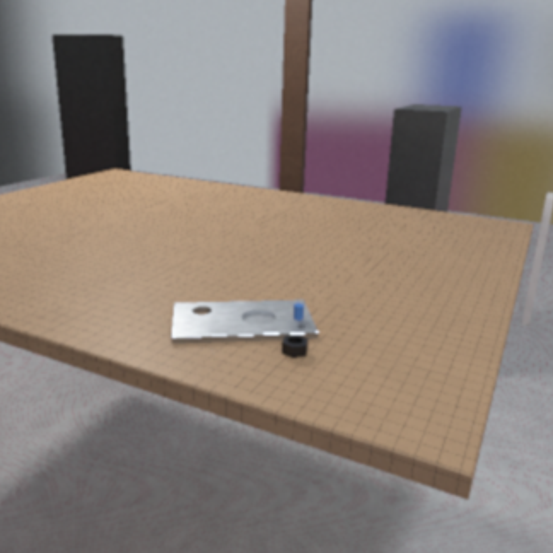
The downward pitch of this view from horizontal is 21 deg.
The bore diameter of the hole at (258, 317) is 0.05 meters.
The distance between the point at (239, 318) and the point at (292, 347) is 0.12 meters.
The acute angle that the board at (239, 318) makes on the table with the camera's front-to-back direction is 82 deg.
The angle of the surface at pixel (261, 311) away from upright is 83 deg.
